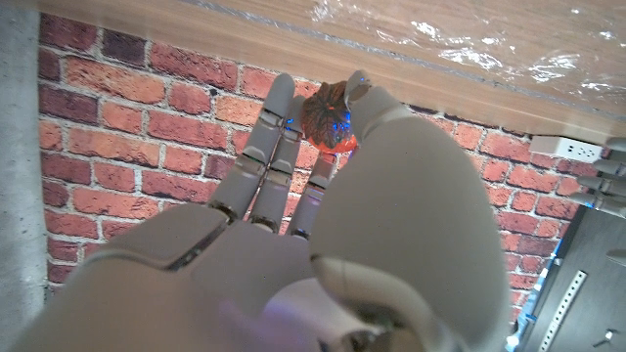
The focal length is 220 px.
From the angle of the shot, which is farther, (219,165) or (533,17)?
(219,165)

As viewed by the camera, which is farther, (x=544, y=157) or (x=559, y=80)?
(x=544, y=157)

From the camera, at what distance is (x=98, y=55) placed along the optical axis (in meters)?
0.466

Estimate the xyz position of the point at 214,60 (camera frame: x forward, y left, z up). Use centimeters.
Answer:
(49.3, 23.2, 25.9)

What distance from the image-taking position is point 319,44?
304 mm

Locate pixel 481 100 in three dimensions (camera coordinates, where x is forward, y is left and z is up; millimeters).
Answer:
(406, -308, 144)

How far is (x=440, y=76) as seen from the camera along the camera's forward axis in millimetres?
334

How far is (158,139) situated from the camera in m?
0.521

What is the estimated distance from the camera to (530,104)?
0.373m

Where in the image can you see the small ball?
[327, 115]

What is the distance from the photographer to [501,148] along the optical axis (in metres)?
0.642

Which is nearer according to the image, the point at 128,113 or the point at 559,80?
the point at 559,80

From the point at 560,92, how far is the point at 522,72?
3.57 inches

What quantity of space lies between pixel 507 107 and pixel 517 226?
507 millimetres

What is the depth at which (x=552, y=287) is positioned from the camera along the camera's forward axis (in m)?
1.513

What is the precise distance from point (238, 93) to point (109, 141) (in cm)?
31.8

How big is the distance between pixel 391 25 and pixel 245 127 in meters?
0.405

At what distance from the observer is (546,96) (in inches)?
12.64
